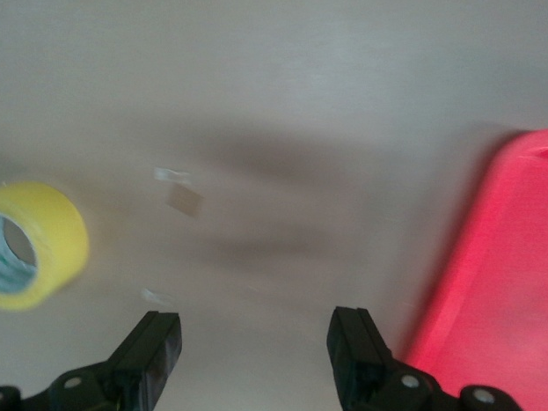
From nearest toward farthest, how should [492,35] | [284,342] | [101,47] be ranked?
1. [492,35]
2. [101,47]
3. [284,342]

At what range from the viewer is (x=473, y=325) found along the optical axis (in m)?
0.319

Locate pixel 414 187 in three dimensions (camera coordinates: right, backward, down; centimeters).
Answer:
(12.2, -29.2, -1.5)

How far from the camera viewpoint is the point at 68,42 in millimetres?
291

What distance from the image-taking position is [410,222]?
0.301 metres

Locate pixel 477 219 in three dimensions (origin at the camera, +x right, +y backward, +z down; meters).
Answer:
(0.163, -0.268, 0.011)

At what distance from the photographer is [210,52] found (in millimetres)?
281

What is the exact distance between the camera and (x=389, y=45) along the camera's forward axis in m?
0.265

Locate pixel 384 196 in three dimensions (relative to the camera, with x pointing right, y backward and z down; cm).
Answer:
(9.7, -29.8, -0.8)

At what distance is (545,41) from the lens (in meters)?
0.253

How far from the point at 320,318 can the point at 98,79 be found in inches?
11.88

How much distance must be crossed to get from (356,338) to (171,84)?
0.249 m

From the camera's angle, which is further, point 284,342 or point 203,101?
point 284,342

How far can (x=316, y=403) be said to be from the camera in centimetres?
36.9

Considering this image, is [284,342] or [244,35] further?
[284,342]

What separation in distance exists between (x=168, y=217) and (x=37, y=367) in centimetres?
26.0

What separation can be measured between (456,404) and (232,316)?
0.272m

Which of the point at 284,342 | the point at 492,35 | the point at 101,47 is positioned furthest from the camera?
the point at 284,342

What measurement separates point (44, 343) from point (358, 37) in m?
0.453

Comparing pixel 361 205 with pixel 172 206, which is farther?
pixel 172 206

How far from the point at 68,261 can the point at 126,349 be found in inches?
8.99

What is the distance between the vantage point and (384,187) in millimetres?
295

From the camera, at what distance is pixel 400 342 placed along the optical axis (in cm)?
33.5
